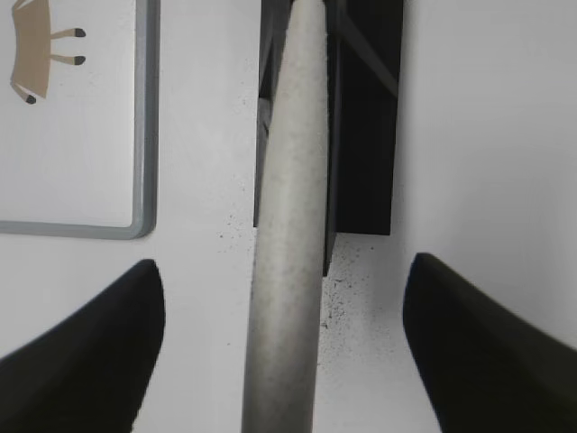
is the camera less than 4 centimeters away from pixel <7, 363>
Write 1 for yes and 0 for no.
0
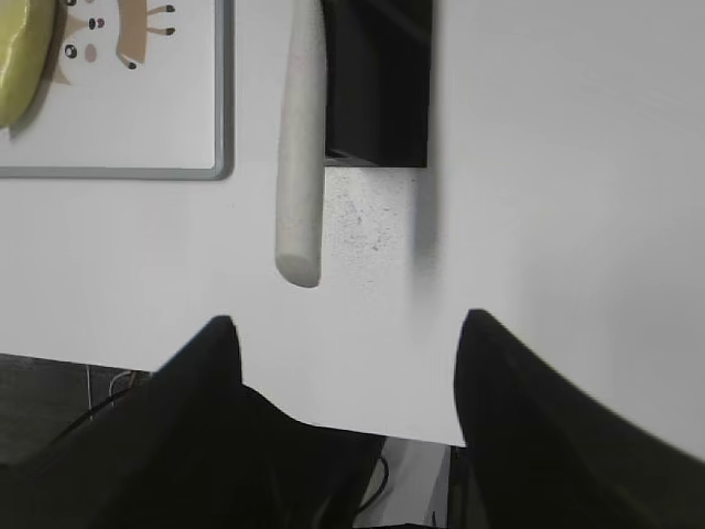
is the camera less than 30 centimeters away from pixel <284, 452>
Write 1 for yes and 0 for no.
0
